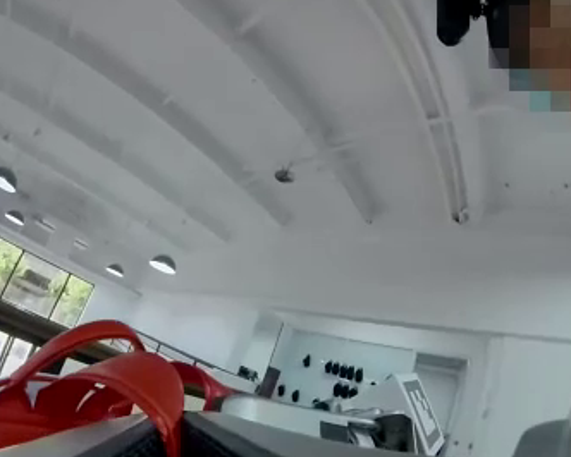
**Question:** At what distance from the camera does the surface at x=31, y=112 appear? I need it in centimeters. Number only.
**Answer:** 303.3

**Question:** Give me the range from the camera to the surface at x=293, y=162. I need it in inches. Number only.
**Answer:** 137.3

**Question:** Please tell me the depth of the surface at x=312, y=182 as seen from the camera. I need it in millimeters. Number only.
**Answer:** 4017

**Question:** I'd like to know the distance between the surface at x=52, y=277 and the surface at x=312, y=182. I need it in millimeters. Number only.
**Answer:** 7536

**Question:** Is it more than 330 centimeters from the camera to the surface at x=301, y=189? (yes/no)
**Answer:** Yes.

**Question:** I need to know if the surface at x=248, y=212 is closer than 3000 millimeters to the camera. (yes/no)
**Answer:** No.

